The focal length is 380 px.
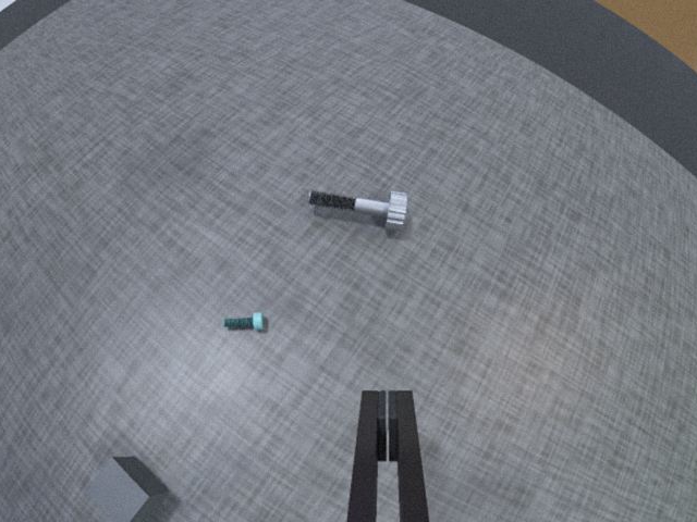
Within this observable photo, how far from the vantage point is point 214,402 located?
0.616 feet

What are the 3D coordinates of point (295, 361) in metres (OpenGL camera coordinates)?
(-0.029, -0.054, -0.201)

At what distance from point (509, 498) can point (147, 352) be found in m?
0.22

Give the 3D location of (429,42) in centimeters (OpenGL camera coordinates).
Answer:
(8.0, 22.8, -34.9)

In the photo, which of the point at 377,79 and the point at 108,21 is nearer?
the point at 377,79

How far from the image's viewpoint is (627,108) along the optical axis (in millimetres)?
1782

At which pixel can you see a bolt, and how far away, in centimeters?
(246, 321), 20.2 centimeters

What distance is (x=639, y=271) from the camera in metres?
0.24

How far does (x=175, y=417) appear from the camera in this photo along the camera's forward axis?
0.18m

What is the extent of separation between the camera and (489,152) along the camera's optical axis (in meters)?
0.28

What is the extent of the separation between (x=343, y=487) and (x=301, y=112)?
0.850 ft

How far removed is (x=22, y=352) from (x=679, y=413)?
1.511ft

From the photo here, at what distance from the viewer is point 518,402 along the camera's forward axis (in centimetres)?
19.7

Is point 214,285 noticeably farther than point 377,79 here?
No

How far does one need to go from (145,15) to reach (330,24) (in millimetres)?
233

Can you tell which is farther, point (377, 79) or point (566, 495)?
point (377, 79)

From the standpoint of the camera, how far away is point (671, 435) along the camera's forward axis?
0.607 feet

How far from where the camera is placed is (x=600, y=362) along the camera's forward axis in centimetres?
21.0
